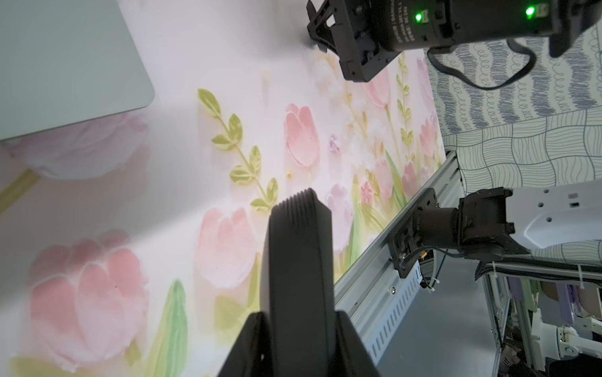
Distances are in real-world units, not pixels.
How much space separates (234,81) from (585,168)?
72.0 cm

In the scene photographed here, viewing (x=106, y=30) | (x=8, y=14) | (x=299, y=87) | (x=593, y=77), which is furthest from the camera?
(x=593, y=77)

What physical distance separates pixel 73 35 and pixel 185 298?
0.585ft

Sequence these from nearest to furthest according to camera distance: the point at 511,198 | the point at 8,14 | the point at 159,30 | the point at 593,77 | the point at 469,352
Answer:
1. the point at 8,14
2. the point at 159,30
3. the point at 511,198
4. the point at 593,77
5. the point at 469,352

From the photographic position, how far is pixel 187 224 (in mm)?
208

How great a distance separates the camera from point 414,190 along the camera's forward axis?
510mm

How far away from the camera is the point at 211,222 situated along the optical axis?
22.2cm

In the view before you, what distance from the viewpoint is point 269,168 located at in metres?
0.268

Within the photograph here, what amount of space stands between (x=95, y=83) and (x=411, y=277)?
475 millimetres

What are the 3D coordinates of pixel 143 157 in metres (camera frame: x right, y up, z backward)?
(-0.112, 0.021, -0.188)

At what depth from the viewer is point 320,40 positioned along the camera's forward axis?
28.2 centimetres

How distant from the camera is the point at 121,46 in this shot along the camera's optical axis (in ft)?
0.572

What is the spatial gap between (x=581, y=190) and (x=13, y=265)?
486mm

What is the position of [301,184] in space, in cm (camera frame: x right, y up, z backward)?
(0.1, 0.5, -29.8)

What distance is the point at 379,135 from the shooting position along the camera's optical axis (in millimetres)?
430

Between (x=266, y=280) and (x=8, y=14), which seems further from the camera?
(x=8, y=14)

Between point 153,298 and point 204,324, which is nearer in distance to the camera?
point 153,298

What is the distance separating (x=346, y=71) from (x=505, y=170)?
62.3 centimetres

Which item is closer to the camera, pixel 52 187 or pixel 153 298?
pixel 52 187

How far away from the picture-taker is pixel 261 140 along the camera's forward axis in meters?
0.262

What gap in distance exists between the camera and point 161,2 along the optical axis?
20.1cm

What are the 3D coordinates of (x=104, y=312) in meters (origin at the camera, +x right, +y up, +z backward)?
(-0.123, -0.072, -0.170)

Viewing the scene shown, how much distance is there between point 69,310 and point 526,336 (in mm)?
1471
